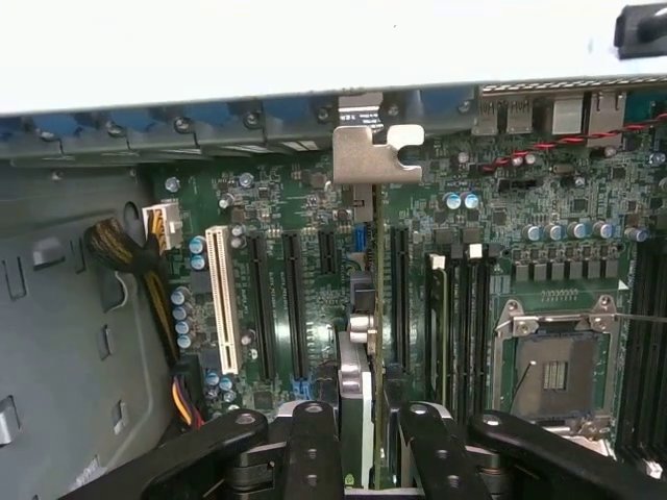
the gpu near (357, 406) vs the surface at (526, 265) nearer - The gpu near (357, 406).
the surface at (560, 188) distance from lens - 231mm.
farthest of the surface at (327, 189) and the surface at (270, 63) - The surface at (327, 189).
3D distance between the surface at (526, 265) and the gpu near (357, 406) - 155mm.
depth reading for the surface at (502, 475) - 96mm.
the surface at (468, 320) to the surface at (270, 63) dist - 204mm.
